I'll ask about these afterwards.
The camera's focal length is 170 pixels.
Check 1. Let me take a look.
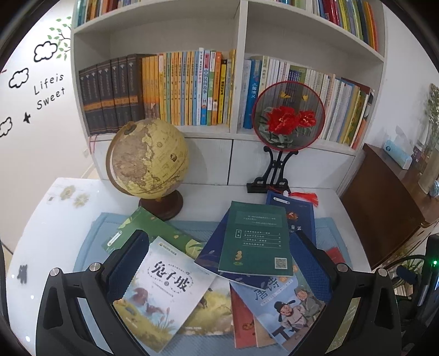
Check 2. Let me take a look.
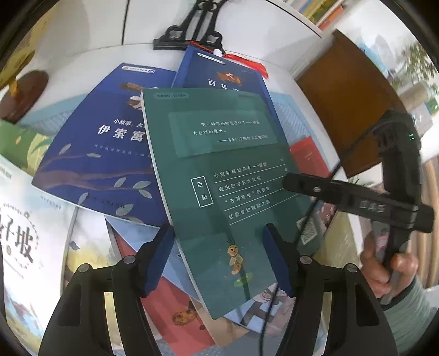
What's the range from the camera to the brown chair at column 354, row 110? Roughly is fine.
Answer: 31 centimeters
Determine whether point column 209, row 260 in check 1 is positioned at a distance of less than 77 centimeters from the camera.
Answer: yes
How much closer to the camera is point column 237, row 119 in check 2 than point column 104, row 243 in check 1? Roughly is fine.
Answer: 17 centimeters
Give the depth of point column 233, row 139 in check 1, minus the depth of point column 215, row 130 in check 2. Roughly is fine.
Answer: 31 centimeters
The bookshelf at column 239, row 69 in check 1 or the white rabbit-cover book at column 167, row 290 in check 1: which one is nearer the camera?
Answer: the white rabbit-cover book
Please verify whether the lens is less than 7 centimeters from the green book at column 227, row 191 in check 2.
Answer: no
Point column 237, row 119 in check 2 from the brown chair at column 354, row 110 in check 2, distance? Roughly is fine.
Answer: 39 centimeters
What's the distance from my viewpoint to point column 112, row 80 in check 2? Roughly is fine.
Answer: 17 centimeters
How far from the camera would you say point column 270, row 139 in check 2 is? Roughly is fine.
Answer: 20 centimeters
